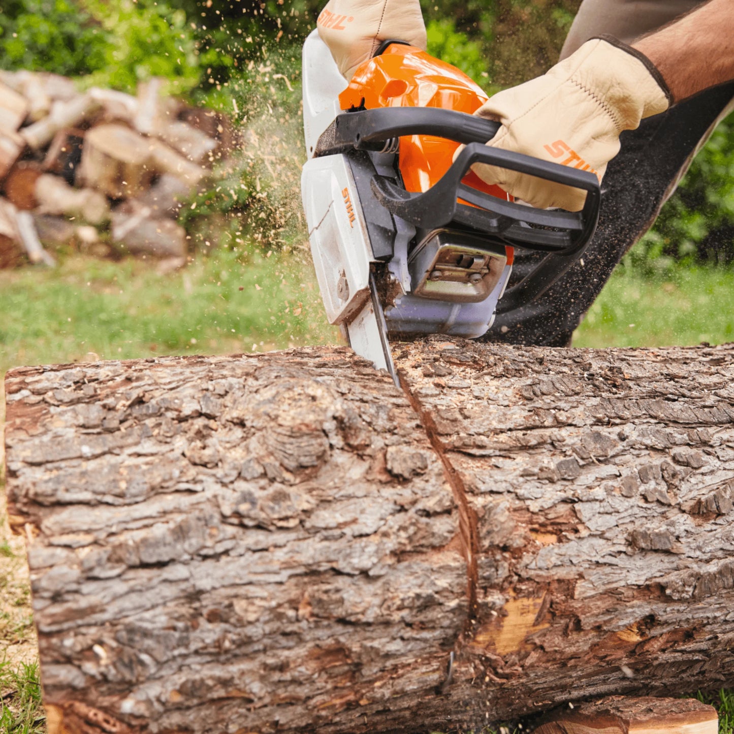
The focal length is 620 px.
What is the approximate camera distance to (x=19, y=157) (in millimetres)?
3254

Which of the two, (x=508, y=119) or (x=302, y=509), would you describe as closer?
(x=302, y=509)

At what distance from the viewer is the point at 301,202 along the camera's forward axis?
8.96 feet

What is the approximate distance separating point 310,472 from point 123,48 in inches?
129

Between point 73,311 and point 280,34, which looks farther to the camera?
point 280,34

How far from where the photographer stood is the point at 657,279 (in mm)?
4086

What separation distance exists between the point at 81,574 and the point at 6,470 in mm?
235

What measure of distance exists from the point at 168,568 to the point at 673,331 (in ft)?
11.0

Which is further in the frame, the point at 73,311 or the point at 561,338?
the point at 73,311

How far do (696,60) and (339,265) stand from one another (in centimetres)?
96

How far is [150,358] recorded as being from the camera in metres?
1.39

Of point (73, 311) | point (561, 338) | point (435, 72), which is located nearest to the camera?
point (435, 72)

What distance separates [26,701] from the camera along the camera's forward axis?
1.51 metres

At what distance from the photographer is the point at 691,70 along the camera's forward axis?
143 centimetres

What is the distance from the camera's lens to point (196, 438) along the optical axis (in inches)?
43.2

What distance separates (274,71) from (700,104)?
2.35m

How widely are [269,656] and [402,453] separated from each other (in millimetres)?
404

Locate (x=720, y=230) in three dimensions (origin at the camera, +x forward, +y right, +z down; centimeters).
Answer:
(430, 244, -94)

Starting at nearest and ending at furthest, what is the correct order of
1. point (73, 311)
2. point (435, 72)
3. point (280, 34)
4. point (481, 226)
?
1. point (481, 226)
2. point (435, 72)
3. point (73, 311)
4. point (280, 34)

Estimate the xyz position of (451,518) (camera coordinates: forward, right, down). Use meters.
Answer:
(1.12, 0.15, 0.27)

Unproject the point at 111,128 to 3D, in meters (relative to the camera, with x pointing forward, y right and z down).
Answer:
(3.36, -1.37, -1.28)

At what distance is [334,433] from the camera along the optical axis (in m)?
1.11

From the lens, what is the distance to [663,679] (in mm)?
1420
